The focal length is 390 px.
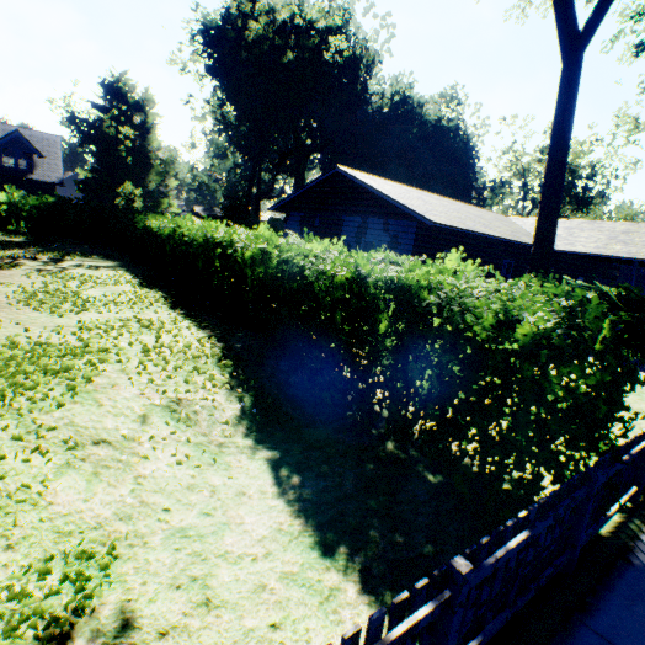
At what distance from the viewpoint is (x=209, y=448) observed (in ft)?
19.4

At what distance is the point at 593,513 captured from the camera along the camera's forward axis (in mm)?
4843

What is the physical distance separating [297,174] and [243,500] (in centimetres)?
5493

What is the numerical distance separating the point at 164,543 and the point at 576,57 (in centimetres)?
1421

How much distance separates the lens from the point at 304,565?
4.24 metres

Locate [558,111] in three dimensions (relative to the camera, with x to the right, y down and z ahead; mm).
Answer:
(6713, -6014, 10470)

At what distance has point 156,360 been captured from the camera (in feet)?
23.9

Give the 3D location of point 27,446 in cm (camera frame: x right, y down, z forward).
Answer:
(-334, 139, 482)

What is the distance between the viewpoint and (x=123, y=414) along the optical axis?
575 centimetres

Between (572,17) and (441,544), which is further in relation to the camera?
(572,17)

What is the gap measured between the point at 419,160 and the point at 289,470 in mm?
54286

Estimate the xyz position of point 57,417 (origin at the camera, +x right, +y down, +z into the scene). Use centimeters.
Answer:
(-333, 119, 530)

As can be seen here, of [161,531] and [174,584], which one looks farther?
[161,531]

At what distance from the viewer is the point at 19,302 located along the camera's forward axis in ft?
30.8

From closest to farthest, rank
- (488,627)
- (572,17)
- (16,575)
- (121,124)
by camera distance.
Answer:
(488,627), (16,575), (572,17), (121,124)

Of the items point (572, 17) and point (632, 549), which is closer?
point (632, 549)

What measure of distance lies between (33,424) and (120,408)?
965 mm

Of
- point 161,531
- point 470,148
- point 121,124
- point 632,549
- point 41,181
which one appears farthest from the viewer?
point 121,124

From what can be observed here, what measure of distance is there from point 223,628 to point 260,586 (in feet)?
1.61

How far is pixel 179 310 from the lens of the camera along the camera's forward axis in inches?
426

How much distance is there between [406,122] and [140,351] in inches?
1900

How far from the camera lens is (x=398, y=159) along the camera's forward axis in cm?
5036

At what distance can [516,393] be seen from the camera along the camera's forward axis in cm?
486
